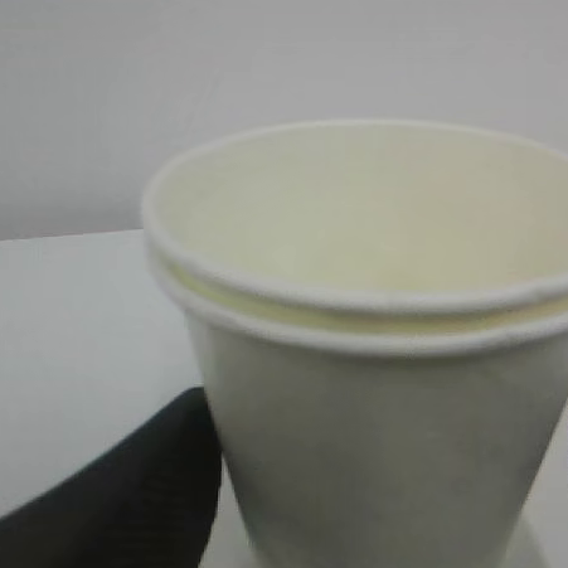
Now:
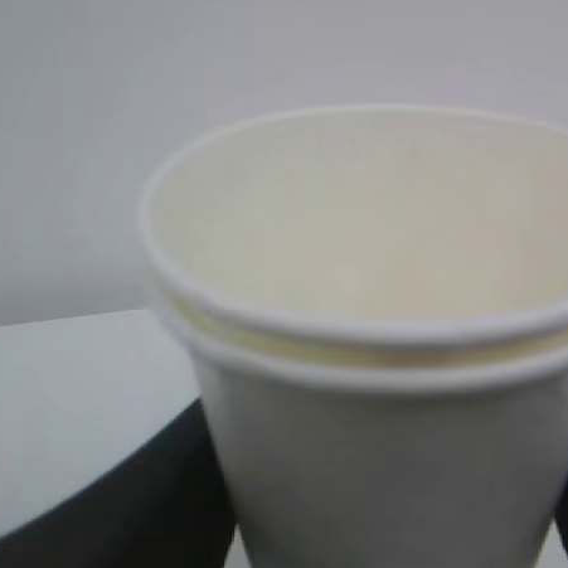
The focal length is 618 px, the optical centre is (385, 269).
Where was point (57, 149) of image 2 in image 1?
[102, 72]
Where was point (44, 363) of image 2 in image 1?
[93, 271]
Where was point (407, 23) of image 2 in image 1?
out of view
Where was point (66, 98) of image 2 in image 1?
[111, 22]
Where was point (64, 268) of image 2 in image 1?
[107, 189]
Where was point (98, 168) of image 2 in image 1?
[140, 92]
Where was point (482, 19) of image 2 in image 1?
out of view
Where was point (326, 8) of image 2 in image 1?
out of view
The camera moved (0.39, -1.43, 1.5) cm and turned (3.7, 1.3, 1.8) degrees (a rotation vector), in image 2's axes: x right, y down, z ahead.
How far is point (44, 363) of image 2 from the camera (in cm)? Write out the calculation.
Same point in image 1: (93, 271)
Lens distortion: small
Without the rotation = (93, 271) rotated by (-3.7, -1.3, -1.8) degrees = (76, 321)
Shift in y = 321 − 363 = -42 px
Pixels from centre = 321 − 269 = 52 px
Depth = (focal length × move down − pixels from centre × move ahead) / shift = (618 × (-1.43) − 52 × 1.5) / (-42) = (-883.74 − 78) / (-42) = -961.74 / (-42) = 22.9 cm
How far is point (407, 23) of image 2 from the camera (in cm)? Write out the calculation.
Same point in image 1: out of view, so can't triangulate
Estimated depth ≈ 27.4 cm
